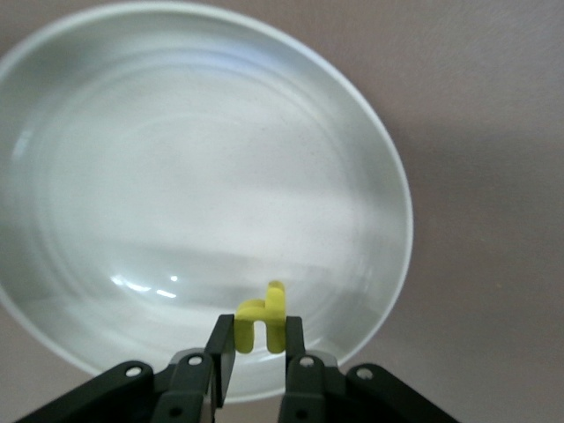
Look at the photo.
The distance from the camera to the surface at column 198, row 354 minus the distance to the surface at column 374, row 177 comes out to -2.7 cm.
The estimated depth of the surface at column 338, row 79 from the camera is 12.8 cm.
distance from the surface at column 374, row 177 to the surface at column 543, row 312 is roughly 14.1 cm
